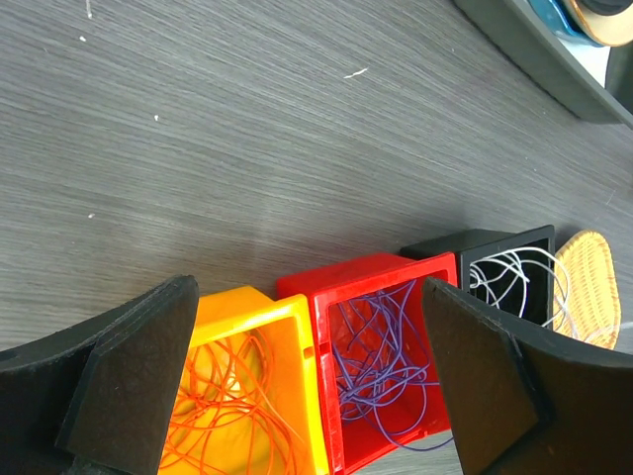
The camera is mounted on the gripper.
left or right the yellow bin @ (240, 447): Left
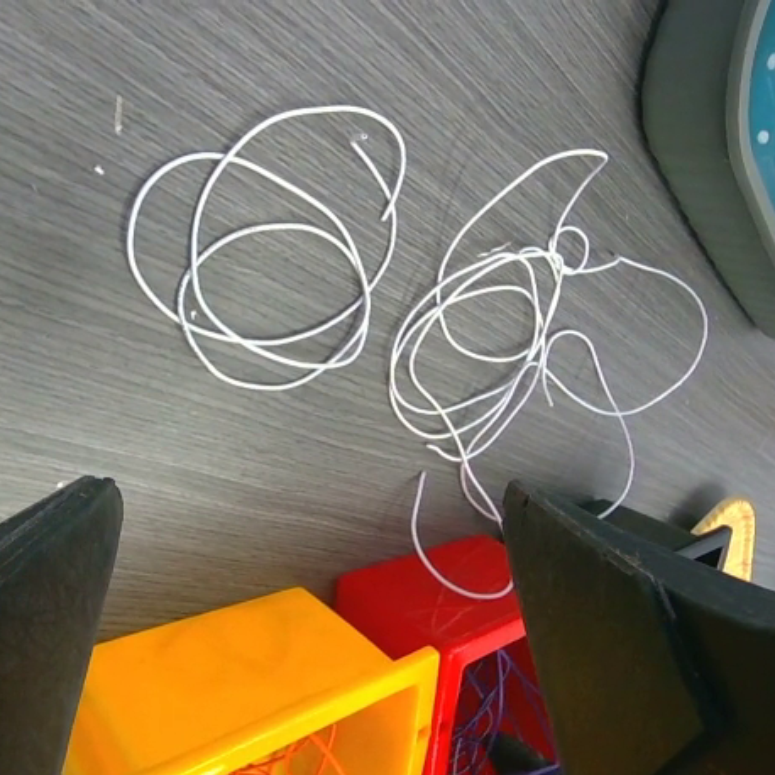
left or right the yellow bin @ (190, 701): Left
